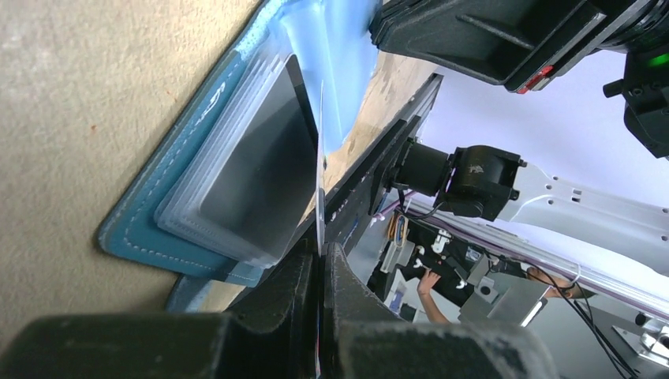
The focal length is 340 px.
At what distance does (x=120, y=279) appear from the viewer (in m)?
0.086

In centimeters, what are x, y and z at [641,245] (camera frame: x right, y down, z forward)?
(32.8, 5.9, 36.5)

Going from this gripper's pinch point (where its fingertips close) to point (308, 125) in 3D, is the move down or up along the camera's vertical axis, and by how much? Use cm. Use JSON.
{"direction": "up", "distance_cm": 5.0}

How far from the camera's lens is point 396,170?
1.443 feet

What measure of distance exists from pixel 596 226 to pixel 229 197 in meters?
0.425

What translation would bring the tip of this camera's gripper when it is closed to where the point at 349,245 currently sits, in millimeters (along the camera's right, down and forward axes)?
(20, 37, 237)

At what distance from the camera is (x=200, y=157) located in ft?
0.275

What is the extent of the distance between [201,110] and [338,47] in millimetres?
74

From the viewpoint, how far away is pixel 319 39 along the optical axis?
11.5 cm

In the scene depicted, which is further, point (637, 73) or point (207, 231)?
point (637, 73)

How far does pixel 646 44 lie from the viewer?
0.215 meters

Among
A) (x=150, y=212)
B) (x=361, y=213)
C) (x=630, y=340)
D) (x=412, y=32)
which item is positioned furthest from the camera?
(x=630, y=340)

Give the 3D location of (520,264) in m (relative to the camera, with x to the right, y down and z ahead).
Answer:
(0.448, 0.182, 0.835)

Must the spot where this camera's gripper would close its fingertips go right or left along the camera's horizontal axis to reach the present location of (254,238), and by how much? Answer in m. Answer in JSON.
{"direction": "left", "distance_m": 0.024}

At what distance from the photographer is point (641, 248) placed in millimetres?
367

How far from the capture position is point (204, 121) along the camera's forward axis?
84 millimetres

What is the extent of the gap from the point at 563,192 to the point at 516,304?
0.474 m

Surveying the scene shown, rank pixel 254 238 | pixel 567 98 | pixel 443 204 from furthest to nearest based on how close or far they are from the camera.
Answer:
pixel 567 98
pixel 443 204
pixel 254 238

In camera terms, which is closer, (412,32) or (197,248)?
(197,248)

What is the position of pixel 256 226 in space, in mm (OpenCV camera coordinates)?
(-30, 13, 125)

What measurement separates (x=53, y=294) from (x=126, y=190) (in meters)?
0.025

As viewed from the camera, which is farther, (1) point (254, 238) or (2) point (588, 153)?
(2) point (588, 153)

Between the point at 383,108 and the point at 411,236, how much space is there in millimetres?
1289

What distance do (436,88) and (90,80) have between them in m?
0.676

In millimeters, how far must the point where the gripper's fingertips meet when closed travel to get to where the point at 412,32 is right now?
103

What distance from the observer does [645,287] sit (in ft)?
2.321

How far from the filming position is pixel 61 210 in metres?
0.065
